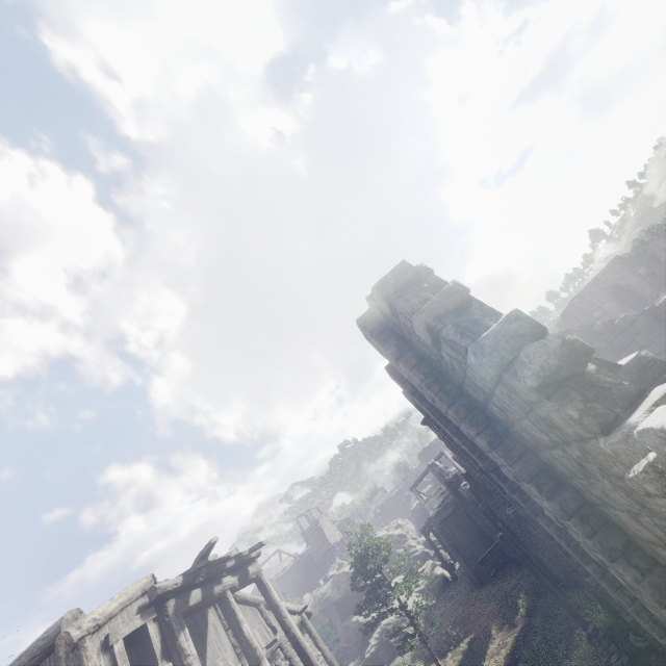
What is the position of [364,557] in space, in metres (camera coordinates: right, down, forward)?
(1.98, 13.96, 20.73)

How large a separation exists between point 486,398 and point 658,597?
3.32 meters

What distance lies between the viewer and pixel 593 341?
14.2 metres

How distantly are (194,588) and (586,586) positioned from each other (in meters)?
13.8

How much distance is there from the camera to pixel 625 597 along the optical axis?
7.56 m

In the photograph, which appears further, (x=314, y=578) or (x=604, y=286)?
(x=314, y=578)

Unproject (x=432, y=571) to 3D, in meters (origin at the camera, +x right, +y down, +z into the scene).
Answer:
(9.55, 22.95, 32.00)

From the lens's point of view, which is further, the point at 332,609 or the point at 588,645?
the point at 332,609

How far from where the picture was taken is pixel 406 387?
10820 mm

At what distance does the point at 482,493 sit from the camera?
18.6 meters

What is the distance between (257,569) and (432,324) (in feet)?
40.1

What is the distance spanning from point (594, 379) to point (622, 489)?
4.29 ft

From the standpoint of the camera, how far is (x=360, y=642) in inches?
1153

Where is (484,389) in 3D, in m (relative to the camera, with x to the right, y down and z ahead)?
(2.20, 0.82, 4.83)

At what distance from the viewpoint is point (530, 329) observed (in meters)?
3.75

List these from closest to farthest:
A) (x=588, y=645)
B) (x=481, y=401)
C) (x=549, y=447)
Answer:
(x=549, y=447), (x=481, y=401), (x=588, y=645)

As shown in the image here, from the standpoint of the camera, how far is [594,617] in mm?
13477

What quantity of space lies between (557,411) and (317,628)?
103 ft

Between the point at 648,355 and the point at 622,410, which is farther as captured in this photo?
the point at 648,355

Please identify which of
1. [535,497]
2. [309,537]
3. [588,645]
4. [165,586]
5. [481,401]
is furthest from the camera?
[309,537]

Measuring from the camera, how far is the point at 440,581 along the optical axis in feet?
101

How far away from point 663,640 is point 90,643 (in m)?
12.0

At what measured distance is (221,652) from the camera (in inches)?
440
